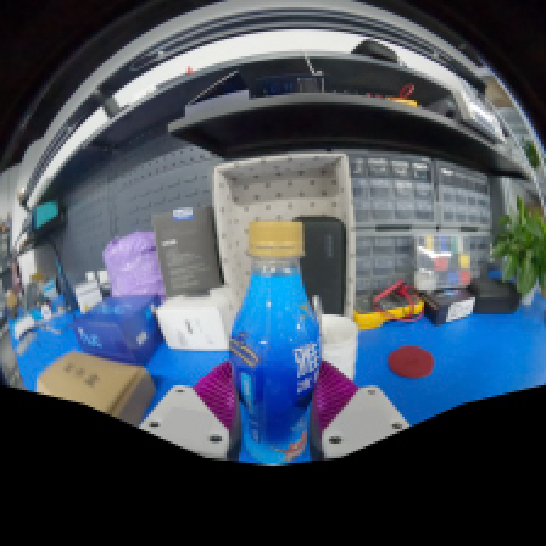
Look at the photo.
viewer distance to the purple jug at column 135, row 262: 45.3 centimetres.
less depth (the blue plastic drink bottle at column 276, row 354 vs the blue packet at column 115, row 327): The blue plastic drink bottle.
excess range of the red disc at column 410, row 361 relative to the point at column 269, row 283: 18.2 centimetres.
